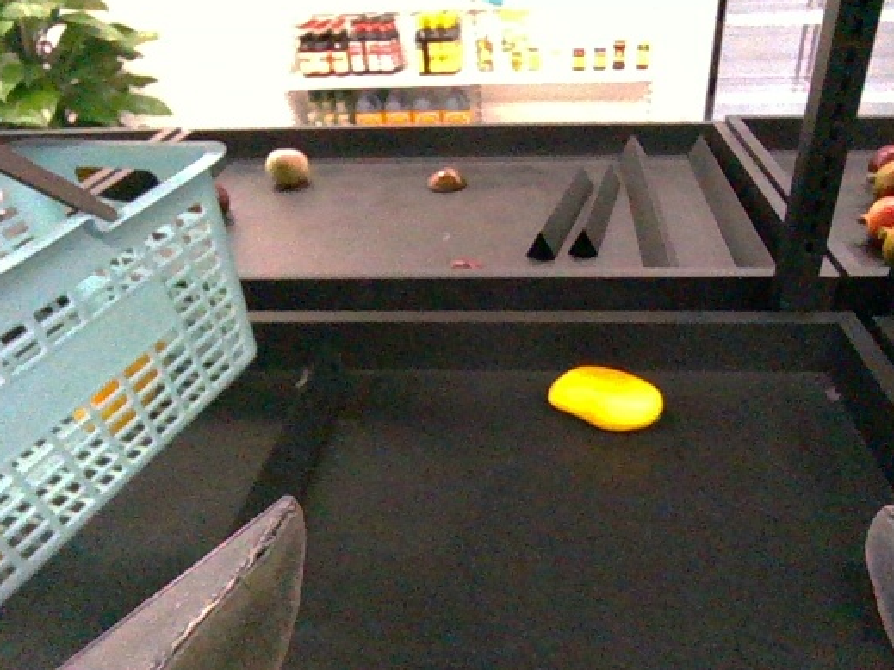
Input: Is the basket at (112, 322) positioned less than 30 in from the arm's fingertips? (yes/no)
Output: yes
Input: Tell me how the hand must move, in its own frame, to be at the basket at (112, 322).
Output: left 11.1 in, down 4.9 in, forward 12.8 in
